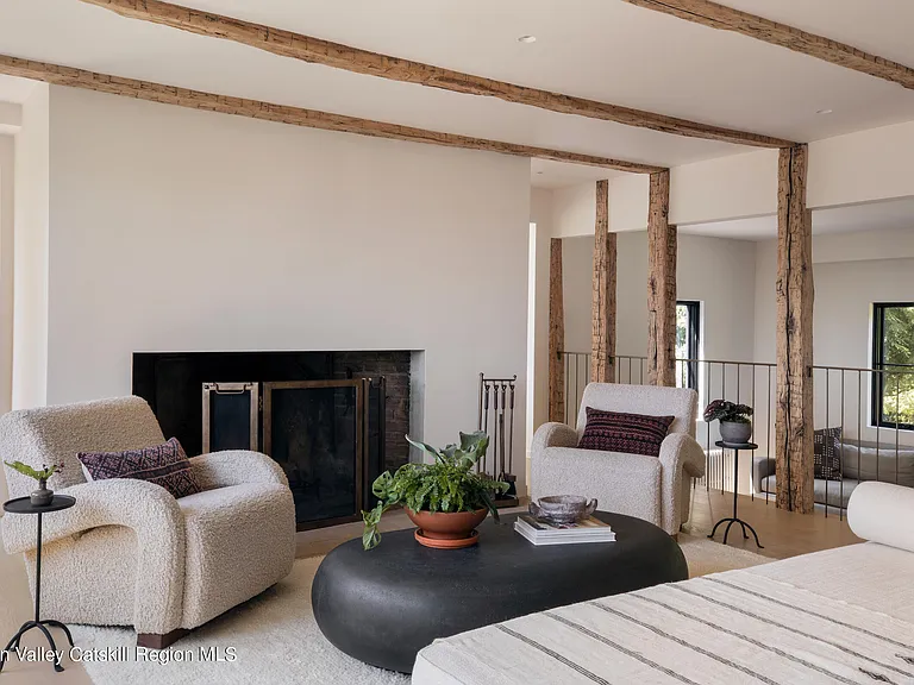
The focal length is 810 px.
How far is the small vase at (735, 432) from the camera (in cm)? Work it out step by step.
Opposite edges: (719, 432), (751, 432)
Physical size ≈ 18.9 cm
Apparent size = 751 - 719 = 32 px
Distance = focal length · physical size / apparent size = 810 · 18.9 / 32 = 478.4 cm
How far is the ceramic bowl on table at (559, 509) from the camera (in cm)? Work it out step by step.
Opposite edges: (529, 509), (596, 509)
Physical size ≈ 25.3 cm
Apparent size = 596 - 529 = 67 px
Distance = focal length · physical size / apparent size = 810 · 25.3 / 67 = 305.9 cm
